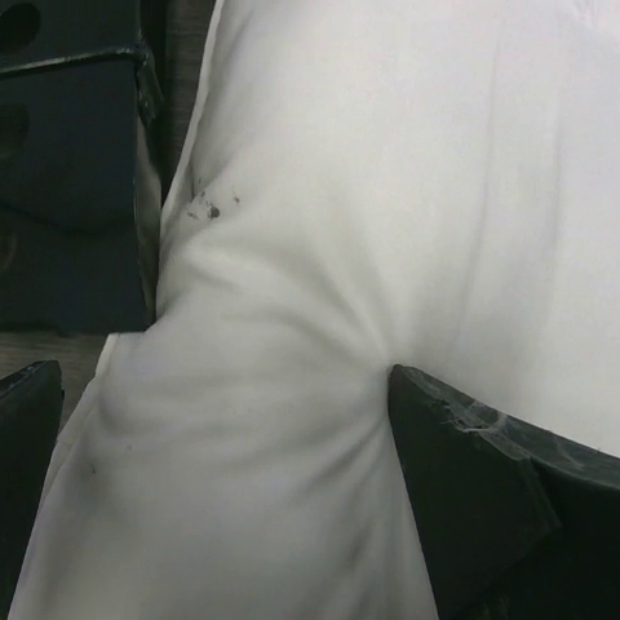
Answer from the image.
The depth at the pillow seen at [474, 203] is 6.0 in.
To center on the pillow, the arm must translate right.
